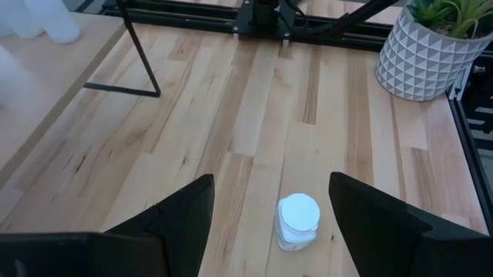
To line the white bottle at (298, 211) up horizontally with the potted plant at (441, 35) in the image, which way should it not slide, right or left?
Left.
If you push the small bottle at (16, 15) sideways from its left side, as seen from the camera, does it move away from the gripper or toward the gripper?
Toward the gripper.
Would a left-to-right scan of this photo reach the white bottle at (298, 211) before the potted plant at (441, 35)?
Yes.
